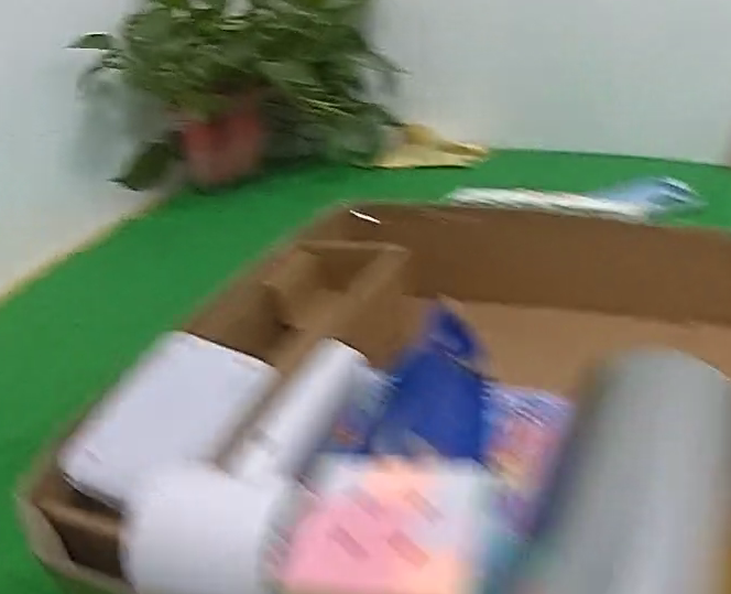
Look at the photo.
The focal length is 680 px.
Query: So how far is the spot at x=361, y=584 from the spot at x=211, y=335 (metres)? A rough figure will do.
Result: 0.24 metres
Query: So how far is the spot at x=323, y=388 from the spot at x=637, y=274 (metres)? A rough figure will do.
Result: 0.27 metres
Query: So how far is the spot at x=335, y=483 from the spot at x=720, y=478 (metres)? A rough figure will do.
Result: 0.14 metres
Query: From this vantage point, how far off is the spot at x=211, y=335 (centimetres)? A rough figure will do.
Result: 41 centimetres
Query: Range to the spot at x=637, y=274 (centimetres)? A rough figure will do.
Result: 47 centimetres
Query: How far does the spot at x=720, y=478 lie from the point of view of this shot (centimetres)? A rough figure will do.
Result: 21 centimetres
